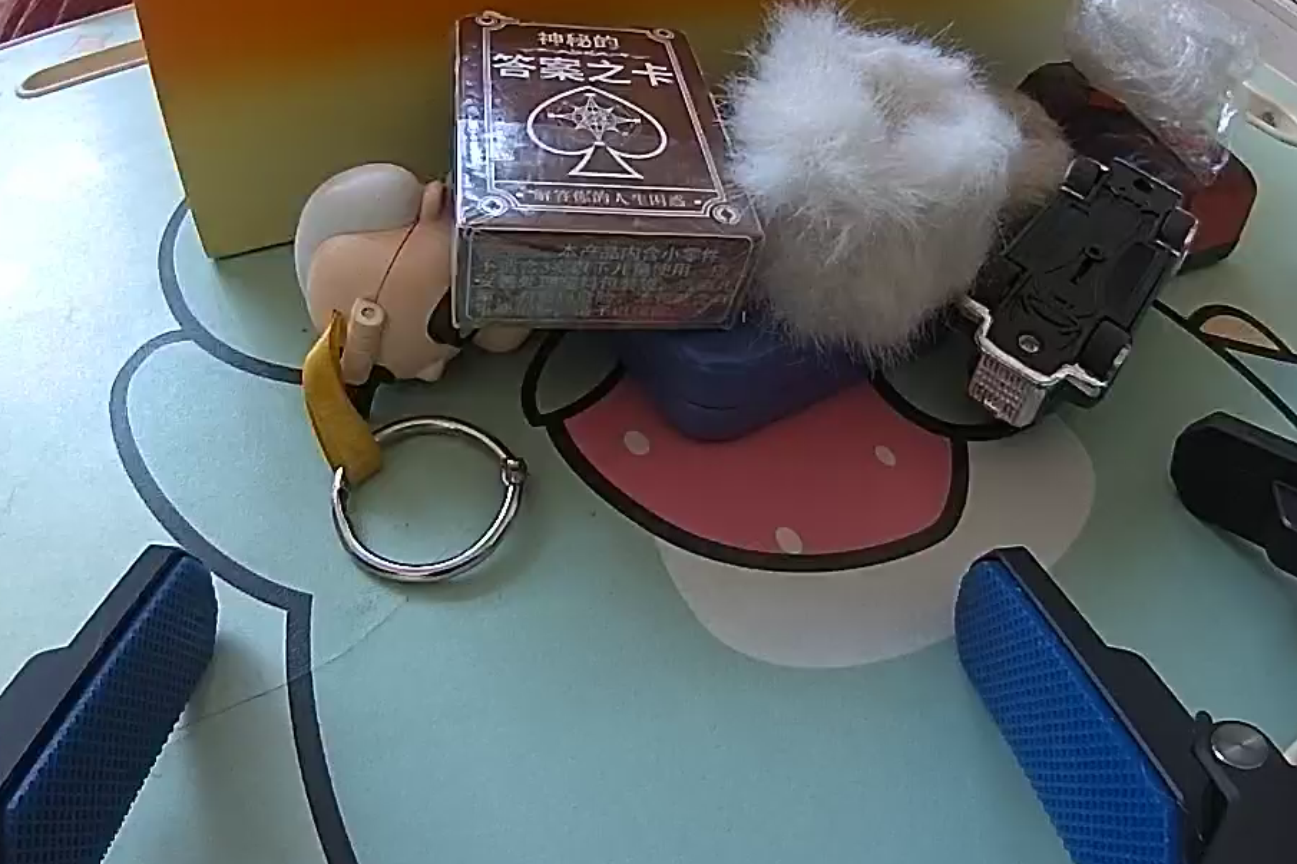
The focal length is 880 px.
Taking x to grow rightward, would the offset dx = x_object - x_centre for the overturned toy car at (1075, 294) be negative or positive?
A) positive B) negative

A) positive

In image pixels, stepping by dx = x of the overturned toy car at (1075, 294) minus x of the doll-head keychain at (373, 251) moves you which way, left or right?
A) right B) left

A) right

If this shot were displayed unmirrored, unlike a selfie preview, is the doll-head keychain at (373, 251) on the left or right of the white furry scrunchie at (860, 194)?
A) left B) right

A) left

